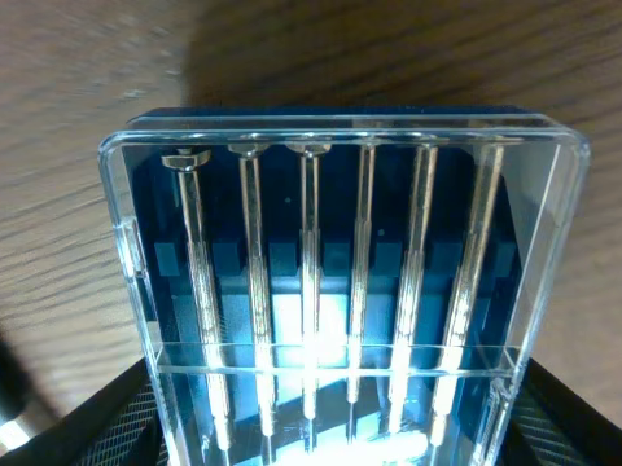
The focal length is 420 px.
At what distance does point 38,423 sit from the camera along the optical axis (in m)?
0.133

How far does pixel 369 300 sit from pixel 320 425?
0.087ft

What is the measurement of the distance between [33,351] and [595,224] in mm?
151

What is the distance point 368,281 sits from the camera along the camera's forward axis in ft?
0.205

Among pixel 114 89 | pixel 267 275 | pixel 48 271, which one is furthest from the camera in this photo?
pixel 48 271

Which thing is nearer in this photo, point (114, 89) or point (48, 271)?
point (114, 89)

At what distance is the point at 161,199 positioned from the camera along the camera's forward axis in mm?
60

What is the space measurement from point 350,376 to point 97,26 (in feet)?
0.260

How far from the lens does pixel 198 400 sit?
0.241 ft

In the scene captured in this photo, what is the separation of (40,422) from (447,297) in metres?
0.139

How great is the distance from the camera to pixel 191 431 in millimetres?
76

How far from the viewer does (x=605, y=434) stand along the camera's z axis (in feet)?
0.186

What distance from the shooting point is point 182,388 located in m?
0.073

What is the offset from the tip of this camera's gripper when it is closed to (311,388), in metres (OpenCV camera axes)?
(0.003, -0.008, -0.024)

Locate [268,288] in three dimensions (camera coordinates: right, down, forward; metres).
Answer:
(-0.006, 0.008, 0.064)

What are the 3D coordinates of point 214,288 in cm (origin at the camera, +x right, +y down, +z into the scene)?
(-1.5, 0.8, 6.4)

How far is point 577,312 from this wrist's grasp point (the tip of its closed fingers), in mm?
68

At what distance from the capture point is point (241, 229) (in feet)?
0.199

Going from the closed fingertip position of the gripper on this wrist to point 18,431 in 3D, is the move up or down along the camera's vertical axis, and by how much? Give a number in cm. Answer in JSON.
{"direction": "down", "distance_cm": 2.7}

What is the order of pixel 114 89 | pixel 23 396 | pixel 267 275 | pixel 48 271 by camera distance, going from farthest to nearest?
pixel 23 396 → pixel 48 271 → pixel 114 89 → pixel 267 275

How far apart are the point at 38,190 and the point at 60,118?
0.020 meters

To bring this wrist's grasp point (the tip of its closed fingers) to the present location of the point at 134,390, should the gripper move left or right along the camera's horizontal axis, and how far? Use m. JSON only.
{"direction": "left", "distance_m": 0.026}

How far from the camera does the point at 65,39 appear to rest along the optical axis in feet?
0.263

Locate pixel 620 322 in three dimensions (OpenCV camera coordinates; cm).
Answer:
(7.4, 2.2, 10.2)

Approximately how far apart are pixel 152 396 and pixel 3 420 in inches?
3.45

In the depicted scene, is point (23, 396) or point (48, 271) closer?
point (48, 271)

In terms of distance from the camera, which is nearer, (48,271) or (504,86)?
(504,86)
